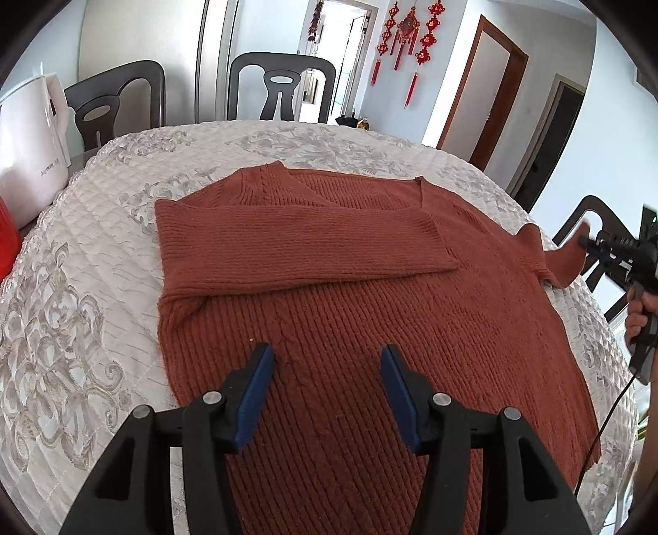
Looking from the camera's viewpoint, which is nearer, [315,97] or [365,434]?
[365,434]

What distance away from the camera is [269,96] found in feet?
2.282

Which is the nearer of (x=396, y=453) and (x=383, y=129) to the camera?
(x=396, y=453)

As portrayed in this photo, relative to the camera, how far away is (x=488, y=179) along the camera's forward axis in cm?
42.7

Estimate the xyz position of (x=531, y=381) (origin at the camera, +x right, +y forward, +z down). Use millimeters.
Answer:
(145, 124, 70)

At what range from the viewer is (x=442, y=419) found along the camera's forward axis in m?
0.063

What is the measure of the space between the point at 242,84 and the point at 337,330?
3.170 feet

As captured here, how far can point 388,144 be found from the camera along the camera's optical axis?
1.277 ft

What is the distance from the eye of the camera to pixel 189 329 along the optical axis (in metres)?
0.112

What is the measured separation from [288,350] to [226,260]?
0.061 m

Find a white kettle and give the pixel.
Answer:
[28, 156]

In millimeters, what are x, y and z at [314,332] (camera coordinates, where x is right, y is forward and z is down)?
(-5, 125, 25)

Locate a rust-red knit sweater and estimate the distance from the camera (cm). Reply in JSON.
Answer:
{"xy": [349, 296], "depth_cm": 14.4}

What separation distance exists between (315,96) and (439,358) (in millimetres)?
3274

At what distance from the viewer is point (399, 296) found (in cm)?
15.3

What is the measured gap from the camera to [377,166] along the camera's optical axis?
307 millimetres

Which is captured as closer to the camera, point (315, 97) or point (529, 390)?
point (529, 390)

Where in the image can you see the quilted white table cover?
(82, 288)

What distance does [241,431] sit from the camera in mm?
63

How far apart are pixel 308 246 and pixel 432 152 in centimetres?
42.5
